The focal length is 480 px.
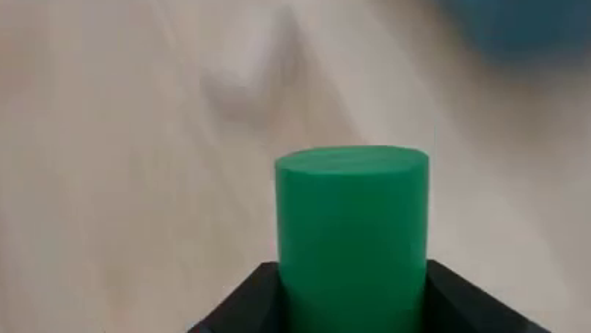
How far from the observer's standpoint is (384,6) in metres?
0.280

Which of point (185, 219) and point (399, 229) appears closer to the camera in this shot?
point (399, 229)

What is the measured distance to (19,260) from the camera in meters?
0.220

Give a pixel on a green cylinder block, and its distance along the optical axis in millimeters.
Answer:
(351,251), 82 millimeters

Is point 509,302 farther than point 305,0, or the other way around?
point 305,0

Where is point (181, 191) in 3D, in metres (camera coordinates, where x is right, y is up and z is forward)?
(-0.056, -0.012, 0.231)

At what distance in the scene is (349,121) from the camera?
0.243 meters

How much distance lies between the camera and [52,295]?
0.687ft

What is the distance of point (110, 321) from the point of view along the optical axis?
0.660ft

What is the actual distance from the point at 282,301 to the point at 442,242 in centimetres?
13.3

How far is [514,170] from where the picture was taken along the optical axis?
0.220 metres

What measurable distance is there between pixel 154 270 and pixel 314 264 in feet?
0.482

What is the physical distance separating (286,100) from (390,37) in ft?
0.229

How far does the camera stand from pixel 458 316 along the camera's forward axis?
0.075m

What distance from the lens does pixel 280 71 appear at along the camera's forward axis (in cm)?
26.3

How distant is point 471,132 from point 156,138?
6.26 inches

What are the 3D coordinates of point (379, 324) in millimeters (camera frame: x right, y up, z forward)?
(15, -29, 84)

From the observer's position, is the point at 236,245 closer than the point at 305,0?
Yes
